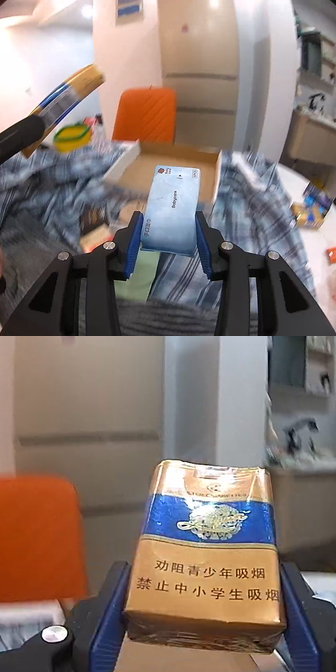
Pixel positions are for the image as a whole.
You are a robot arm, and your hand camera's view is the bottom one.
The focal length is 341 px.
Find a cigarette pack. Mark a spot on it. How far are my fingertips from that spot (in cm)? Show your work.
Where the fingertips would meet: at (199, 570), depth ≈ 13.1 cm
Cigarette pack: at (207, 555), depth ≈ 11.1 cm
Ahead = object depth - fingertip depth = 11.1 - 13.1 = -2.0 cm
Right of the fingertips ≈ 0.3 cm
Down from the fingertips ≈ -1.0 cm
Distance = sqrt(ahead^2 + right^2 + down^2) = sqrt((-2.0)^2 + 0.3^2 + (-1.0)^2) = 2.3 cm
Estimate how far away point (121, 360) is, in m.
1.085
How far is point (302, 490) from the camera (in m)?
1.607
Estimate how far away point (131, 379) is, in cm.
111.5
